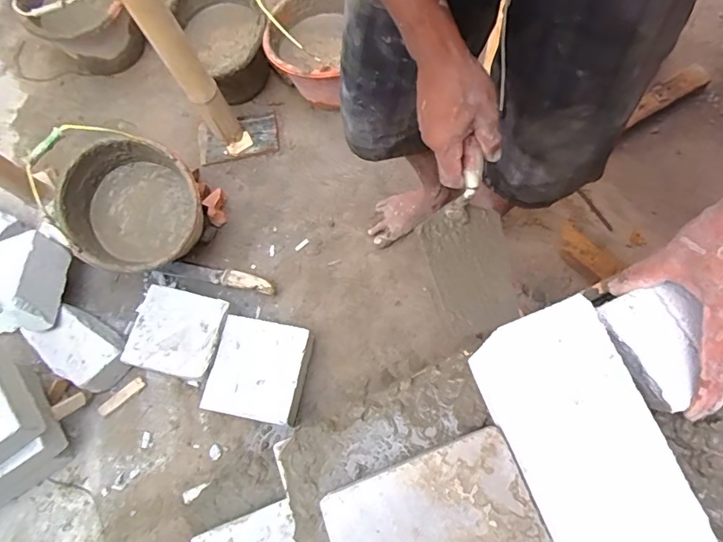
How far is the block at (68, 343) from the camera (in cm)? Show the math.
Opposite edges: (60, 306), (127, 372)
Real size ~ 20.4 cm
Apparent size = sqrt((127 - 60)**2 + (372 - 306)**2) = 94 px
Focal length ~ 480 px
Distance from the camera = focal length * real size / apparent size = 480 * 20.4 / 94 = 104.2 cm
